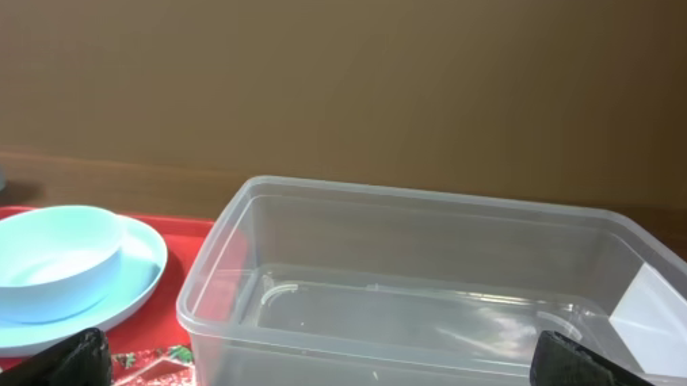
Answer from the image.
| closer object to fingertips the pale blue bowl @ (41, 260) vs the red tray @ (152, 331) | The red tray |
